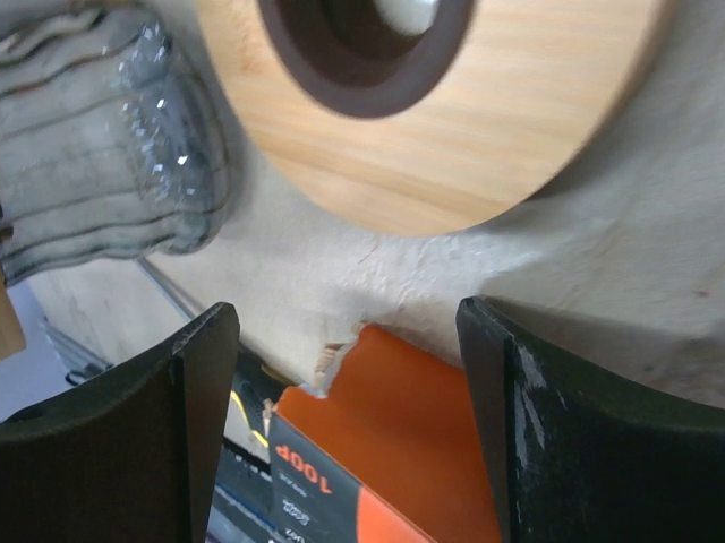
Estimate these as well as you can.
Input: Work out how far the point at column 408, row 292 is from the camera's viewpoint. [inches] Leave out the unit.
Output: 6.6
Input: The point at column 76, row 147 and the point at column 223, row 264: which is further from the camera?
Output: point at column 223, row 264
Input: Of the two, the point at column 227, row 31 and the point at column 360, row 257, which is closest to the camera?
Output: point at column 227, row 31
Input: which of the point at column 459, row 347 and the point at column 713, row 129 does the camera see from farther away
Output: point at column 459, row 347
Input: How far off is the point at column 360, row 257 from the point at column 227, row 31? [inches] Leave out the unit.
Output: 3.3
